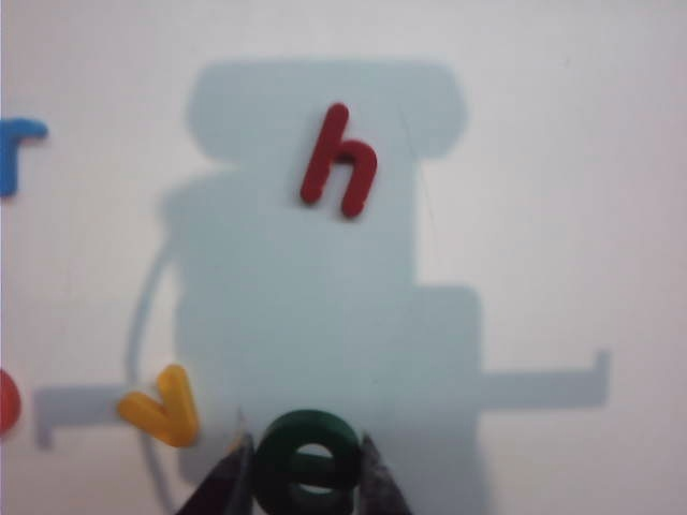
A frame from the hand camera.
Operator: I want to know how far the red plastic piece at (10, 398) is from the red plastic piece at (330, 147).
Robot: Straight line: 126 mm.
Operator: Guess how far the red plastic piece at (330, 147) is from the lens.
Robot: About 152 mm.
